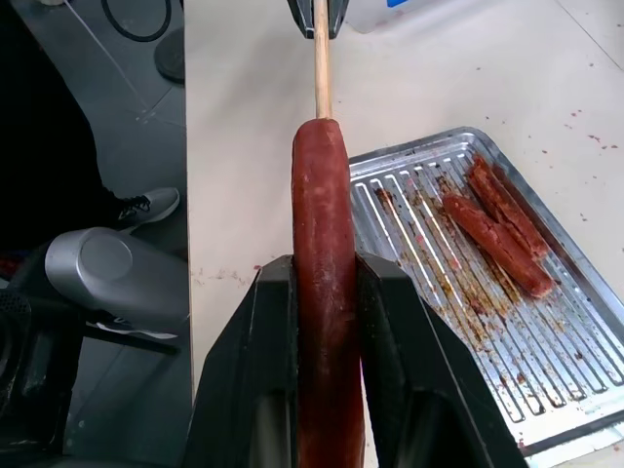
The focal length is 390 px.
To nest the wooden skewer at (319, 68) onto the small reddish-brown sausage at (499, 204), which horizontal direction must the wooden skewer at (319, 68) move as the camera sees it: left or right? right
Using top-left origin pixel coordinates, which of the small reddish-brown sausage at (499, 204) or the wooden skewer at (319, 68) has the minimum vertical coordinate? the wooden skewer
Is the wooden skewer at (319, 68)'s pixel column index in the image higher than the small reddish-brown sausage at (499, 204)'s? no
